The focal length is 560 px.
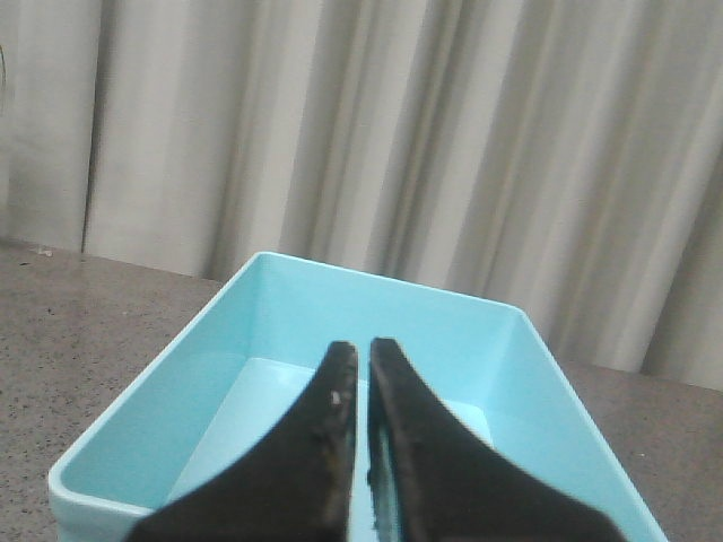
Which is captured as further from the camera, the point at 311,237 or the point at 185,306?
the point at 311,237

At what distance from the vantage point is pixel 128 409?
0.829ft

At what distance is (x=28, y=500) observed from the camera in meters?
0.317

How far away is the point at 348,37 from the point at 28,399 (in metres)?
0.488

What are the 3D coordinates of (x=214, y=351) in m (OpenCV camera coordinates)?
(-0.102, 0.071, 0.386)

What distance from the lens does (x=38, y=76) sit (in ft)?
2.042

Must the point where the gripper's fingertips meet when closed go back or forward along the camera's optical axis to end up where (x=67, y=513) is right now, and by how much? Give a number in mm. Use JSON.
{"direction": "forward", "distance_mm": 77}

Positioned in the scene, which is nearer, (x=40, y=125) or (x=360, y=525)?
(x=360, y=525)

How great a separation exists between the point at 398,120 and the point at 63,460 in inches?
20.11

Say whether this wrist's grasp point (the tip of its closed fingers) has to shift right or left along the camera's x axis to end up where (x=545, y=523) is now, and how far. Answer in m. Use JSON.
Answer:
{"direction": "right", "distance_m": 0.017}

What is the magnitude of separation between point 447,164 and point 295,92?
19.7cm

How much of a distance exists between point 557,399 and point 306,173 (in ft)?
1.329

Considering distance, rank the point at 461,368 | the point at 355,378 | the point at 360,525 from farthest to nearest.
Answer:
the point at 461,368
the point at 360,525
the point at 355,378

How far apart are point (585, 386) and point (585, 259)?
0.159m

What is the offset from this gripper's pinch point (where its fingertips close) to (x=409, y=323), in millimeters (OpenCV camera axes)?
(43, 35, 387)

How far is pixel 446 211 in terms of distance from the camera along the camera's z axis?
66.9 centimetres

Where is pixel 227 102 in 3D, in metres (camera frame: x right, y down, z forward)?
(-0.158, -0.172, 0.655)

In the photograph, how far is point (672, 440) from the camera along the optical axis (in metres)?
0.555

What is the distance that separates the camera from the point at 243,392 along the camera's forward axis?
45.6cm

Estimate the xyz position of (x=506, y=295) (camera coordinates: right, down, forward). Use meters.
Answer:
(0.184, 0.059, 0.709)

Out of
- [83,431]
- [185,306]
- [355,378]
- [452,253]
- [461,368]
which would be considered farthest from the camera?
[452,253]

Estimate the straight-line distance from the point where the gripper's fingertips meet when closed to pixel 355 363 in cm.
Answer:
2.1

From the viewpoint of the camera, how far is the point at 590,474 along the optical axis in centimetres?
30.2

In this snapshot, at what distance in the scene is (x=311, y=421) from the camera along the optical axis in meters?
0.078

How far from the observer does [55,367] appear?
44.7 centimetres

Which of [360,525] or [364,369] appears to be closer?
[364,369]

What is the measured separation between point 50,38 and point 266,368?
1.425ft
